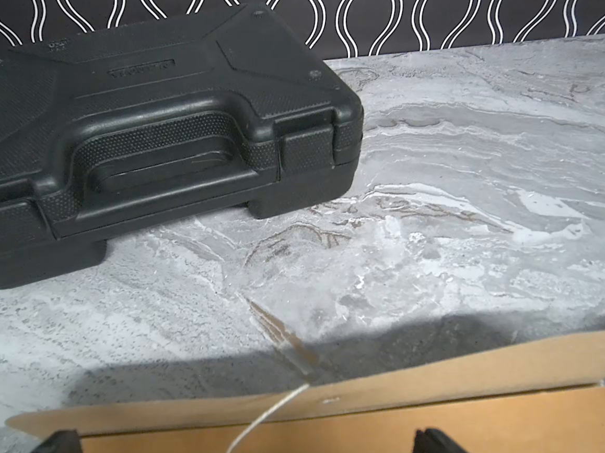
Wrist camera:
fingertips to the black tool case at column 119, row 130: left: 7.2 cm, up: 5.8 cm, forward: 13.9 cm
